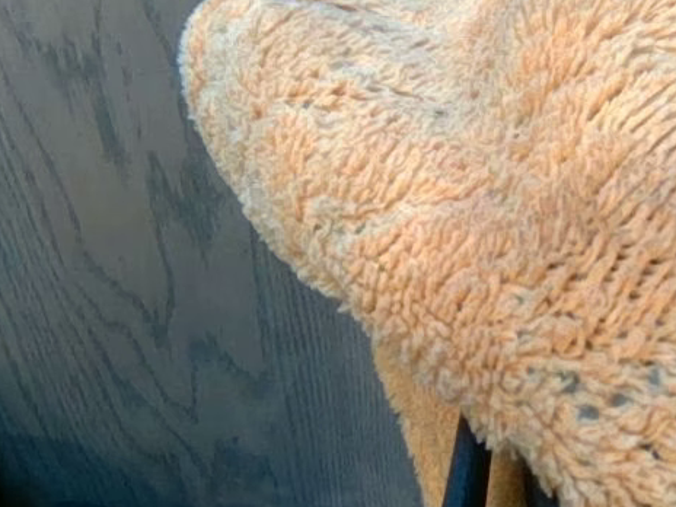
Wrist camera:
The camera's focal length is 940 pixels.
1. Between the point at 163,395 and the point at 195,278, how far is it, in mm?
I'd say 69 mm.
2. Estimate, in the real 3D scene, the distance from the point at 6,166 to the point at 28,158. (in mm)
Just about 12 mm.
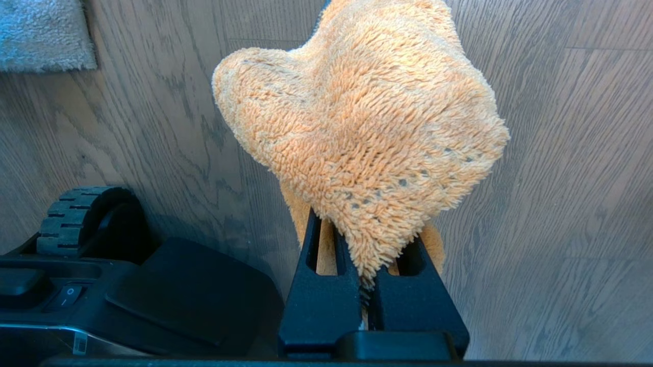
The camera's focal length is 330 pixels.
3. Between the floor seen at 561,203 and the ribbed wheel seen at 77,218, how far is it, in mm?
I'd say 536 mm.
4. Estimate, in the real 3D scene, the distance from the point at 11,185 to the point at 97,45. (in mm)
Just about 284 mm.
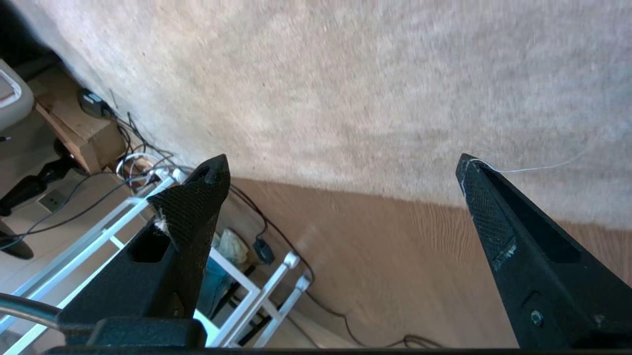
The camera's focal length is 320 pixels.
5. Between the point at 486,156 and the point at 548,208, how far is it, in mm?
I'd say 84 mm.
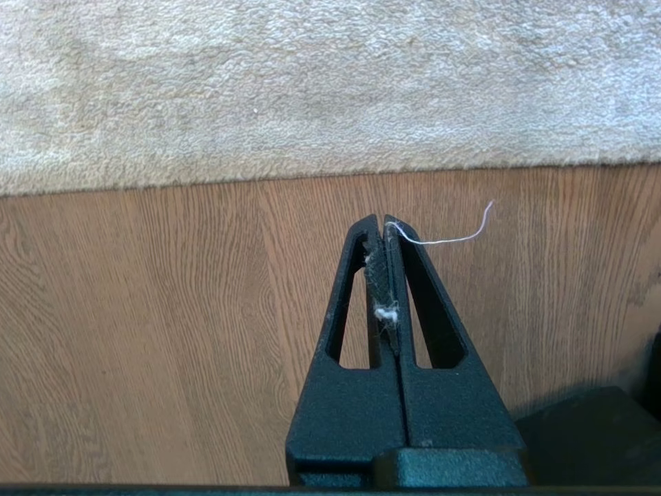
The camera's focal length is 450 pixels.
6. Between the point at 160,106 and the rug seen at 314,90, how far is it, in mm?
I'd say 144 mm.
